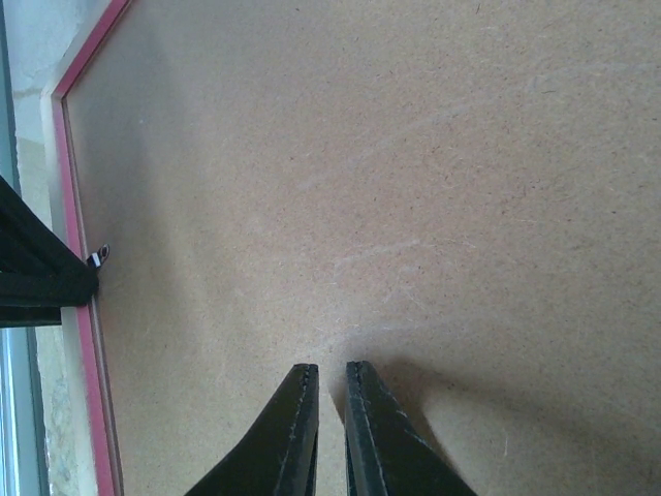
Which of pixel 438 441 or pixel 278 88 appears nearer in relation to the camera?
pixel 438 441

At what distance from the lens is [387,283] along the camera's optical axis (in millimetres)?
95

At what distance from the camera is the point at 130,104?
18.5 centimetres

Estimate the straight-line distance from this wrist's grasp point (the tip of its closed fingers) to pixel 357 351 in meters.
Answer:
0.010

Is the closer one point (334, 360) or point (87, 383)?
point (334, 360)

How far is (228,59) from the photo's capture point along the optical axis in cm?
14.4

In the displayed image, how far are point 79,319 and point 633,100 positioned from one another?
8.04 inches

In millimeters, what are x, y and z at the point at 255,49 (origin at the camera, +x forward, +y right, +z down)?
(136, -25, -67)

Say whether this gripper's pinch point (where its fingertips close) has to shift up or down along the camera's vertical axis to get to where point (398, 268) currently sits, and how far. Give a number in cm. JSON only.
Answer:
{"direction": "up", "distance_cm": 2.8}

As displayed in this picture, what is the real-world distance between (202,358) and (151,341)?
0.106 feet

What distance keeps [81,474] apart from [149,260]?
85 millimetres

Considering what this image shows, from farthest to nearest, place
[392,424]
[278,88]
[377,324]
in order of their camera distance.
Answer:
[278,88]
[377,324]
[392,424]

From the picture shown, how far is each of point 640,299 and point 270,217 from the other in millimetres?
92

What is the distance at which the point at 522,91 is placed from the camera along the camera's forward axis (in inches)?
3.25

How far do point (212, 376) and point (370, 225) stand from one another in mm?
72

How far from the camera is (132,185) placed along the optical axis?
17.4cm

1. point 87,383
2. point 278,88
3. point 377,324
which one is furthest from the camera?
point 87,383

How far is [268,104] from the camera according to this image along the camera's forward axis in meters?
0.130

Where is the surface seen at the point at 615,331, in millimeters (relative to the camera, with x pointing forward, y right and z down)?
(68, 49, 15)

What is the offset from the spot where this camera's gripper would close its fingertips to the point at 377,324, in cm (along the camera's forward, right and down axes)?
(0.0, 1.0, -1.5)

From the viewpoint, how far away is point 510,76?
84 millimetres

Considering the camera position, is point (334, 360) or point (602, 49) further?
point (334, 360)

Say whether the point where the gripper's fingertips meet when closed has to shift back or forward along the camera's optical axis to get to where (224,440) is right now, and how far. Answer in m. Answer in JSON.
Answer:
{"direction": "forward", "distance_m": 0.027}

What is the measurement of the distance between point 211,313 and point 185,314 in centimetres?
1.4

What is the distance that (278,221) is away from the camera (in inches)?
4.76

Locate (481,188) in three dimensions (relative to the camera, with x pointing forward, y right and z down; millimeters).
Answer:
(84, 32, -12)

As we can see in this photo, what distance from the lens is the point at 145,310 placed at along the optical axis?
0.516 feet
